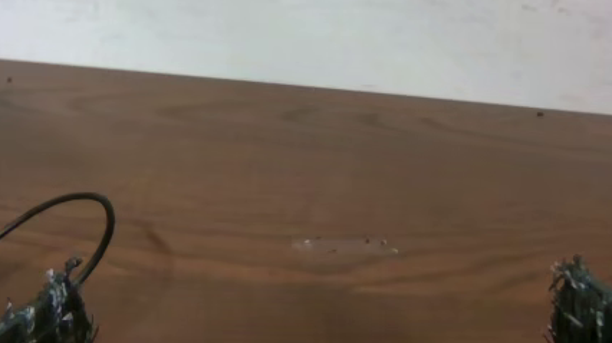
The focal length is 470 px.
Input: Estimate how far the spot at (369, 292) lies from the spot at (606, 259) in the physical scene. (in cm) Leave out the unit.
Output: 20.1
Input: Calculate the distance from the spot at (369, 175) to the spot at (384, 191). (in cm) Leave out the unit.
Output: 2.6
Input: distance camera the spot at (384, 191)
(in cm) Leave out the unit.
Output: 42.1
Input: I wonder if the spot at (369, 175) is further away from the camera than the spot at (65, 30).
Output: nope
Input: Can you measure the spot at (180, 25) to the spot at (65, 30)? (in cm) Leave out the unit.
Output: 14.4
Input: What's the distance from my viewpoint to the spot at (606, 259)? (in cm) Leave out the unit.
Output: 36.7
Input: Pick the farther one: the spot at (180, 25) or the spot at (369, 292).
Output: spot at (180, 25)
